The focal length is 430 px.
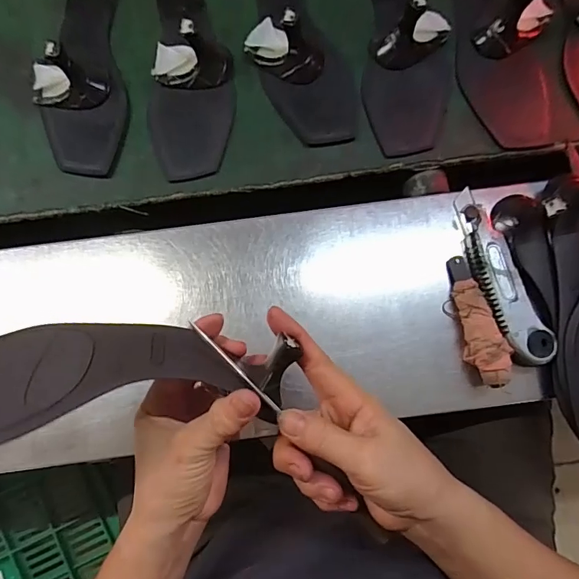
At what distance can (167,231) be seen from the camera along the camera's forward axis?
15.86 inches

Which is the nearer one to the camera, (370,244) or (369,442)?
(369,442)

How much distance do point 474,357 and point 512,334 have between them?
1.43 inches

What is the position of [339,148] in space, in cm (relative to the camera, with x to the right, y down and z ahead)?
(4.7, -13.3, 44.6)

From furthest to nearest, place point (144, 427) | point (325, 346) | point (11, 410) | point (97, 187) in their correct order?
point (97, 187)
point (325, 346)
point (144, 427)
point (11, 410)

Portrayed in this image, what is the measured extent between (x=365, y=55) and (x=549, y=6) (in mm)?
186

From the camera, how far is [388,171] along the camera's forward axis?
445mm

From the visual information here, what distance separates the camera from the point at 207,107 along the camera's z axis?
17.82 inches

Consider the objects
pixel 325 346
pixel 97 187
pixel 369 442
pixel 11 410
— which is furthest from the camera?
pixel 97 187

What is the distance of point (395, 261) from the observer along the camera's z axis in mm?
398

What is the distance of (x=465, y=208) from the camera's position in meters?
0.405

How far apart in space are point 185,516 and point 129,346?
0.112m

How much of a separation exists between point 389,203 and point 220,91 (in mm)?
202

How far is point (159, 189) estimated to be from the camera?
0.431 m

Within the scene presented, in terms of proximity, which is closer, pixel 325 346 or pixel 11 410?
pixel 11 410

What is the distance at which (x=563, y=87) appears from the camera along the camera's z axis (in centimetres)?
46.3

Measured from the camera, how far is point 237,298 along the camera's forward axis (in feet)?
1.269

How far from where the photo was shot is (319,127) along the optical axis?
451mm

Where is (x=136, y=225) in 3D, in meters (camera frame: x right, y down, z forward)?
(-0.151, -0.059, 0.432)

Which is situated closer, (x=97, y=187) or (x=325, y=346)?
(x=325, y=346)

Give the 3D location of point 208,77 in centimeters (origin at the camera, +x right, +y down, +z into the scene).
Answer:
(-8.1, -20.2, 45.1)

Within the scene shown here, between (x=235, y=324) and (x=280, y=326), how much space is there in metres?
0.111

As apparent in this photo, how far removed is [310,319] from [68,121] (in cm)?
30.4
